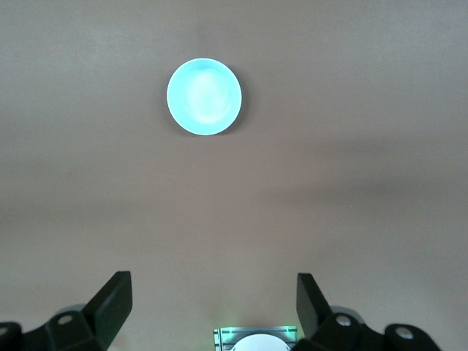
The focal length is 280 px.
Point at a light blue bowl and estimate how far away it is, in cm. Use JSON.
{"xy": [203, 89], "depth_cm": 49.3}
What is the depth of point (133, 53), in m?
0.478
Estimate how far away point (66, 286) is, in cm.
63.1
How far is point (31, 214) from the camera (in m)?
0.575
